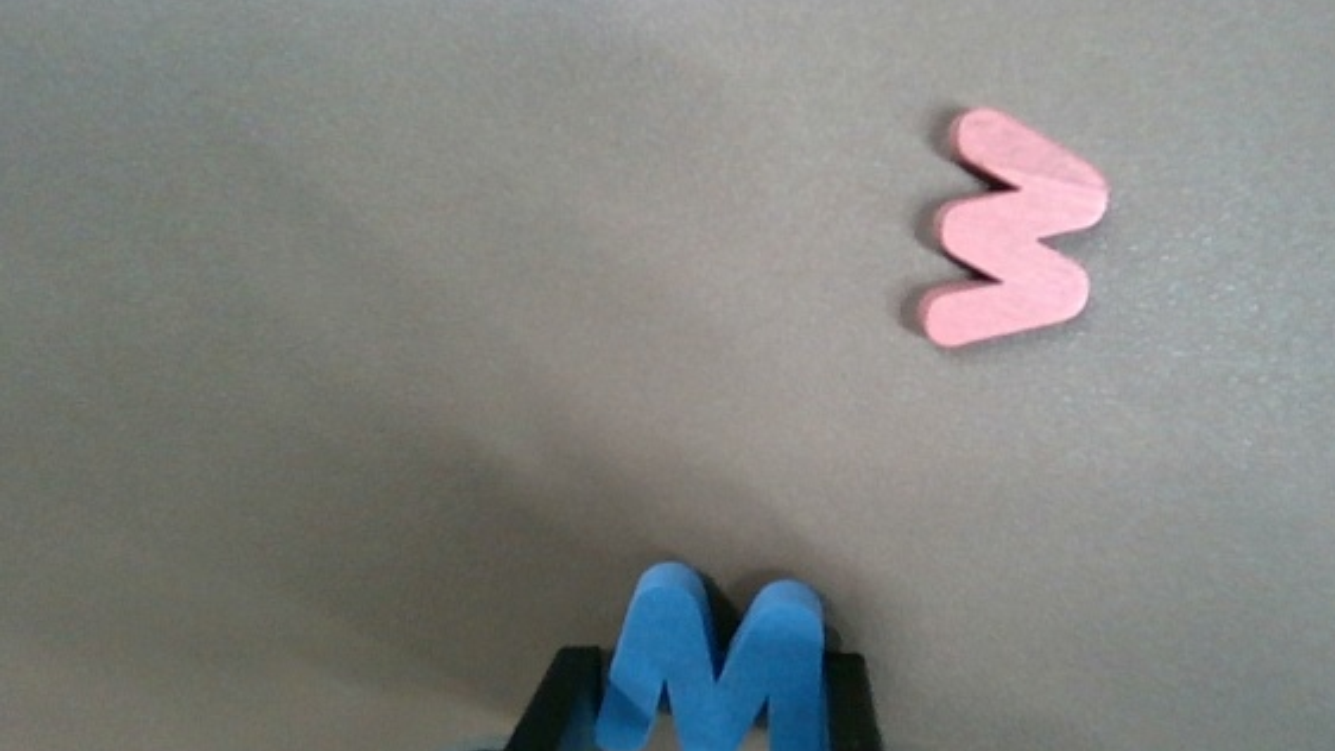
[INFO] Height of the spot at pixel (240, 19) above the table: 0.0 cm.
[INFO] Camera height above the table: 14.5 cm.
